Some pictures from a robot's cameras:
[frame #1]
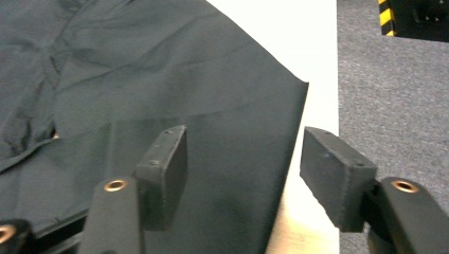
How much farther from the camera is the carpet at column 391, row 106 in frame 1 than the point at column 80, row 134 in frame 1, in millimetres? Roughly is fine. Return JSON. {"result_mm": 739}
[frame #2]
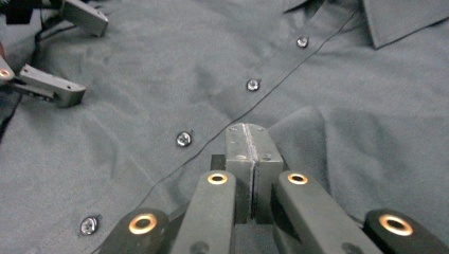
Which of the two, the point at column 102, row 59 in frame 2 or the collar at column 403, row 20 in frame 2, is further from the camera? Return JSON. {"result": "point at column 102, row 59 in frame 2"}
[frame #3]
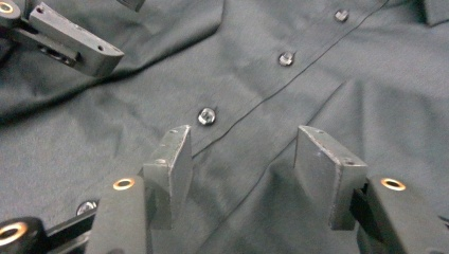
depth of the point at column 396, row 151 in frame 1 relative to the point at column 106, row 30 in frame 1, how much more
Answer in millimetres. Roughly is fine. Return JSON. {"result_mm": 595}
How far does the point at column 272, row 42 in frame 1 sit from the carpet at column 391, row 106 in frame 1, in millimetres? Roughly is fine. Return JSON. {"result_mm": 926}
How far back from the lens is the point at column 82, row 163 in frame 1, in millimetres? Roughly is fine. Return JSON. {"result_mm": 133}
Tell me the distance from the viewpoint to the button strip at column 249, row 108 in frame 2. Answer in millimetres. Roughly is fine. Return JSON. {"result_mm": 167}
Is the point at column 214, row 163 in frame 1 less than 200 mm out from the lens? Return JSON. {"result": true}
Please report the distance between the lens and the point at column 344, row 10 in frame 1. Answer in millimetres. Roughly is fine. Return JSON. {"result_mm": 1184}
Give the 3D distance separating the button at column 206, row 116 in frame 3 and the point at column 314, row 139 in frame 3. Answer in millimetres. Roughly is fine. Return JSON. {"result_mm": 67}
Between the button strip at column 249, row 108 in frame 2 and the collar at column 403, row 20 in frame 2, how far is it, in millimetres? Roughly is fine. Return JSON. {"result_mm": 142}
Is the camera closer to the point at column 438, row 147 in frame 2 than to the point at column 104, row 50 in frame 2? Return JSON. {"result": true}
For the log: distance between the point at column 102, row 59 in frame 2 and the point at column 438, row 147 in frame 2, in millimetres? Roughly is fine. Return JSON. {"result_mm": 267}
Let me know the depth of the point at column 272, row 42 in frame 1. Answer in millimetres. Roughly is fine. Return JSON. {"result_mm": 179}
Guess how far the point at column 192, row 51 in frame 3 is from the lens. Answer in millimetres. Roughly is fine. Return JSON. {"result_mm": 162}
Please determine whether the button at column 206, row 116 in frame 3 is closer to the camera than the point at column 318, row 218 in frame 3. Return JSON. {"result": false}
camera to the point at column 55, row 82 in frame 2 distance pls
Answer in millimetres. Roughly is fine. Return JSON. {"result_mm": 171}
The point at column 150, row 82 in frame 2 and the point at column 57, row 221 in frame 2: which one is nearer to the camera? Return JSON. {"result": "point at column 57, row 221 in frame 2"}
